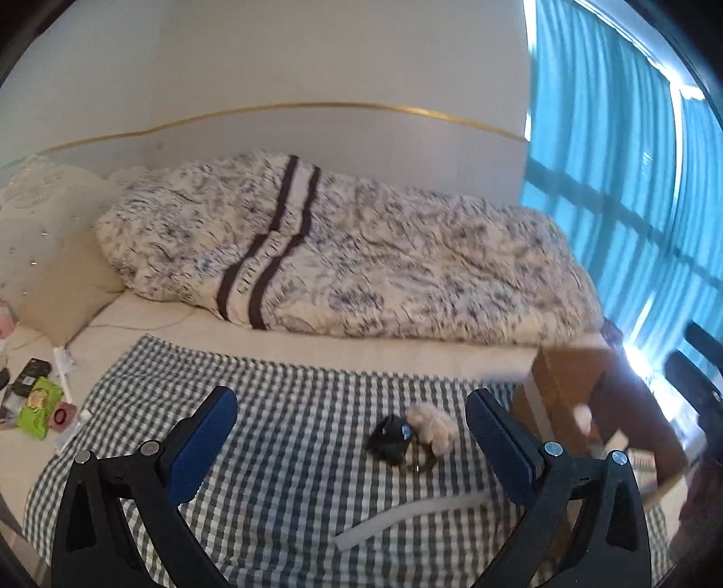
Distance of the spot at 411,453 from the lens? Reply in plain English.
The spot at 411,453 has a depth from the camera of 353 mm.
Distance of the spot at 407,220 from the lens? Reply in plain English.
The spot at 407,220 has a depth from the camera of 807 mm.
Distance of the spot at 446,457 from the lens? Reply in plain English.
The spot at 446,457 has a depth from the camera of 344 mm.
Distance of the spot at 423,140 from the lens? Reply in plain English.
The spot at 423,140 has a depth from the camera of 1037 mm.
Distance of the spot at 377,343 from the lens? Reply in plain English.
The spot at 377,343 has a depth from the camera of 568 mm.
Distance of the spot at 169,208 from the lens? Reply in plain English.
The spot at 169,208 has a depth from the camera of 678 mm.
